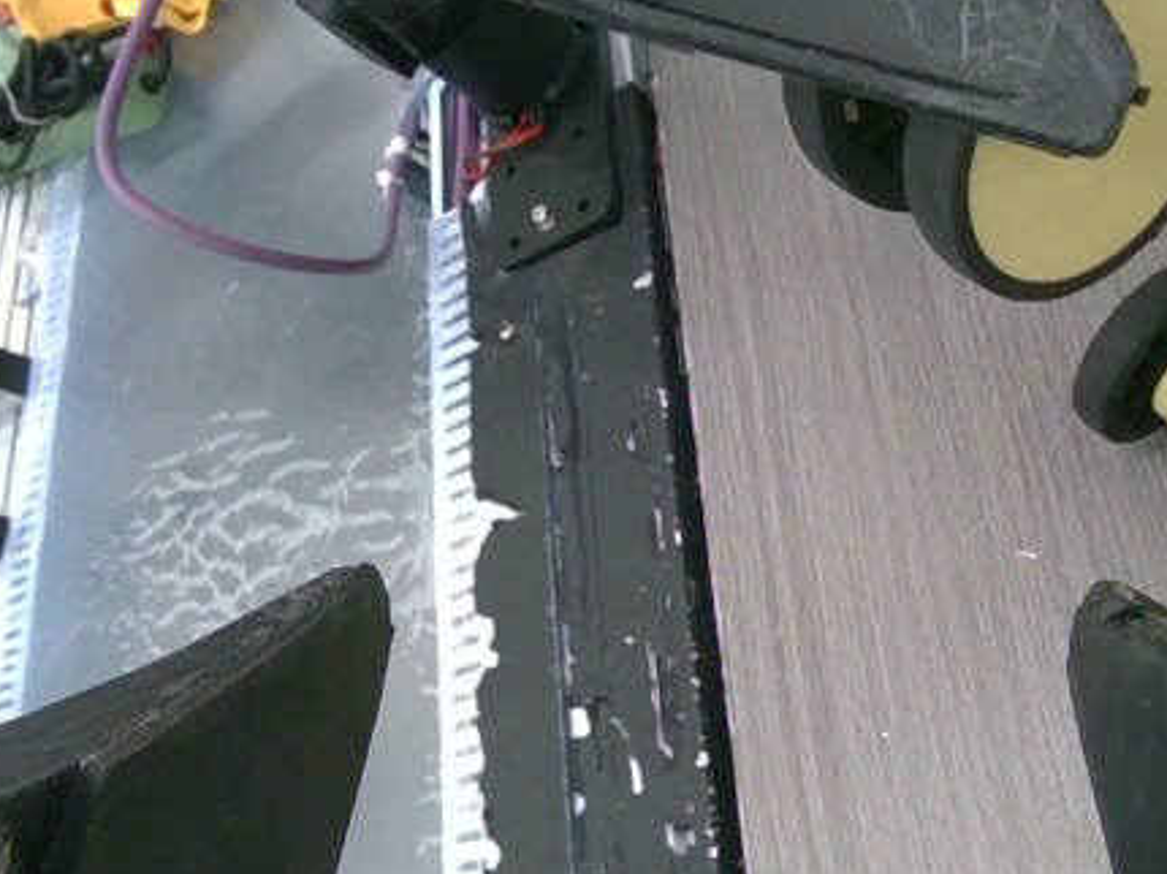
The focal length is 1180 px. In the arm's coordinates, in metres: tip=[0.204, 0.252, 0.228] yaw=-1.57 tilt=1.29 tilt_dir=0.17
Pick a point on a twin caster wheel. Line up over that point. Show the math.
Twin caster wheel: at (1035, 221)
Where the gripper would land: (1134, 778)
Gap right in the picture ≈ 0.036 m, ignoring height (the point only appears left of the landing spot because of the viewpoint)
Gap up in the picture ≈ 0.065 m
Picture right, in the arm's axes = (cos(yaw), sin(yaw)) = (cos(-1.57), sin(-1.57)) = (0.001, -1.000)
Picture up, in the arm's axes = (-sin(yaw), cos(yaw)) = (1.000, 0.001)
Move = gap right · picture right + gap up · picture up = 0.036 · (0.001, -1.000) + 0.065 · (1.000, 0.001) = (0.065, -0.036) m
Target = tip + move = (0.204, 0.252) + (0.065, -0.036) = (0.269, 0.216) m
Distance to move = √(0.065² + (-0.036)²) = 0.074 m
Already lined up (within 0.02 m)? 0.074 ≥ 0.02, so no
